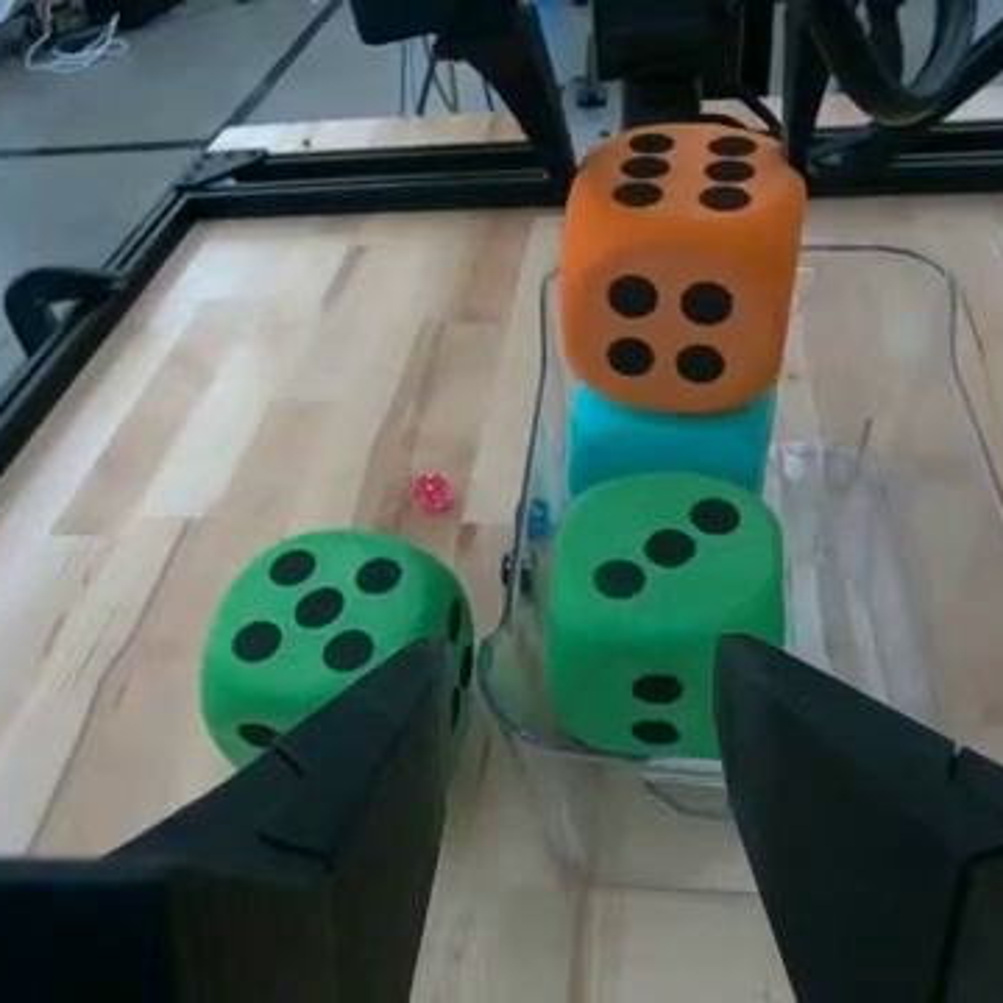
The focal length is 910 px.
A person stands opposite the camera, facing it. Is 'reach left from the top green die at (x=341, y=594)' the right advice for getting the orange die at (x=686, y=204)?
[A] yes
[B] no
A
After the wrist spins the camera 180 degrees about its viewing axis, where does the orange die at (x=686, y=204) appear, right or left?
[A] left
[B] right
A
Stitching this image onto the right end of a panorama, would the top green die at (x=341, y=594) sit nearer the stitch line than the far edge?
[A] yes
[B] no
A
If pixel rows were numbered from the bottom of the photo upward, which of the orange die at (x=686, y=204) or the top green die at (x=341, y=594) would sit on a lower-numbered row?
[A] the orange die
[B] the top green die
B
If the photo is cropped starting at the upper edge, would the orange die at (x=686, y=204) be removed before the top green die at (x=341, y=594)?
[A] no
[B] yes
B
